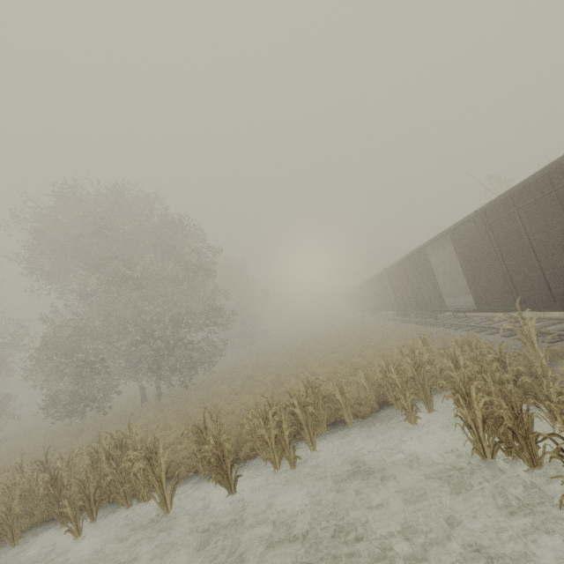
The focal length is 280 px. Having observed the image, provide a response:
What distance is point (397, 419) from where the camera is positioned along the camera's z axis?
850cm

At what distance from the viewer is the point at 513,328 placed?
26.3 feet

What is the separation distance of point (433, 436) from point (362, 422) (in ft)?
7.24

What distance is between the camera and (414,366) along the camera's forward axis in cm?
843

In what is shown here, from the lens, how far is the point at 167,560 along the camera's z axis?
571cm

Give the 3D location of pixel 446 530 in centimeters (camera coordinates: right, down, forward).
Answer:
(271, 409, 464)

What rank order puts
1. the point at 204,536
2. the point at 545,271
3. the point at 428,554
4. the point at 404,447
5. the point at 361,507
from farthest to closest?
the point at 545,271
the point at 404,447
the point at 204,536
the point at 361,507
the point at 428,554

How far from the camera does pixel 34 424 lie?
31.0 m

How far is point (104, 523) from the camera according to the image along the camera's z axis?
755cm

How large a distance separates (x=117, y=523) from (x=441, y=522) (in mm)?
7816

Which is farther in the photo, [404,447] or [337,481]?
[404,447]

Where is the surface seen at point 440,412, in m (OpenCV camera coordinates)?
(4.61, 3.82, 8.23)

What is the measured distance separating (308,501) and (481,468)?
12.0 feet

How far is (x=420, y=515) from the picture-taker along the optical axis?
5.07 meters

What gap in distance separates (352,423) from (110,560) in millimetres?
6686

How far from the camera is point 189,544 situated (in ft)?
19.6

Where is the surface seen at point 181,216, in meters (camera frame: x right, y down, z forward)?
(-8.97, -5.89, 25.28)

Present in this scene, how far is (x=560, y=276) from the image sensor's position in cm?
736

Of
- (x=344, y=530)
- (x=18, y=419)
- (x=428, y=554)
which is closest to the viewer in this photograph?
(x=428, y=554)

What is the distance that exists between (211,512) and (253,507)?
1.07 metres

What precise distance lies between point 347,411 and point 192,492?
4.96m

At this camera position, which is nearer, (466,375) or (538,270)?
(466,375)

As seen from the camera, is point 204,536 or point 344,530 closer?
point 344,530
